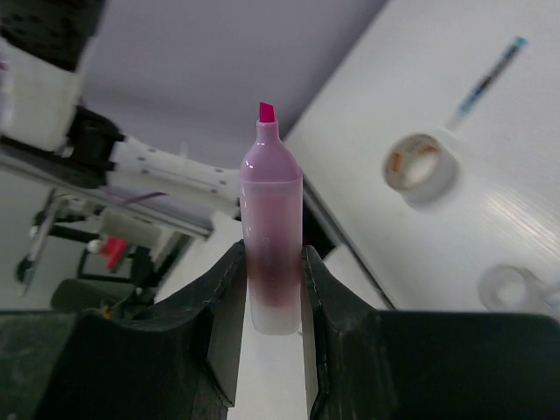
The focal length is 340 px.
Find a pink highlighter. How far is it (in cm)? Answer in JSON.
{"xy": [271, 179], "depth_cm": 12.6}
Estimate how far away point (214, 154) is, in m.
0.823
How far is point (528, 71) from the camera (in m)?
0.424
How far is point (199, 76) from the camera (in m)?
0.714
